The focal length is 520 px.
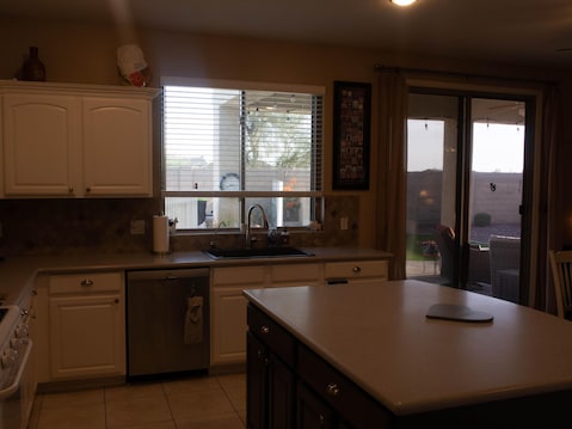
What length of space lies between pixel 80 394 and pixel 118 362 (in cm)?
32

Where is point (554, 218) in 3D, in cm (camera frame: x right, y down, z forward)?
(271, 4, 540)

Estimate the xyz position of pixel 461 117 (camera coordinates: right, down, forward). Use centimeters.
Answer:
(174, -96, 528)

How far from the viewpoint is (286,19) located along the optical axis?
3942 millimetres

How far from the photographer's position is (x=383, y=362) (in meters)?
1.67

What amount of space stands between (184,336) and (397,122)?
2656mm

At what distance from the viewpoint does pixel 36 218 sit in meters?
3.94

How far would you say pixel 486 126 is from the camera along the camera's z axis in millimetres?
5376

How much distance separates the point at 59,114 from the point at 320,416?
2885 millimetres

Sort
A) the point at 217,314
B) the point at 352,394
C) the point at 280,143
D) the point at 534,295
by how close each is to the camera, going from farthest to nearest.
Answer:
the point at 534,295, the point at 280,143, the point at 217,314, the point at 352,394

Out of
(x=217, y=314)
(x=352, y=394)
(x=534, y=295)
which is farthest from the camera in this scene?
(x=534, y=295)

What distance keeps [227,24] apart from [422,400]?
11.1 feet

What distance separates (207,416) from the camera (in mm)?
3274

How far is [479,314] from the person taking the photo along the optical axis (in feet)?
7.38

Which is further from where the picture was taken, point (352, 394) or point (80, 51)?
point (80, 51)

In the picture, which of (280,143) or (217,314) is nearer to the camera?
(217,314)

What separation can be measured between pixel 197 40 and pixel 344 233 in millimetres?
2116

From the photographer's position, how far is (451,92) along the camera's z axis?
5.18 m

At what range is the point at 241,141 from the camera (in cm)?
449

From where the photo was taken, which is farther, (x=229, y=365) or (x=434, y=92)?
(x=434, y=92)

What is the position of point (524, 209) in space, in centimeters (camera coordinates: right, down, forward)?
(248, -5, 556)

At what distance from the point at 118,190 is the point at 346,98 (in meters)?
2.18

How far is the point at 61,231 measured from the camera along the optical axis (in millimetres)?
4007
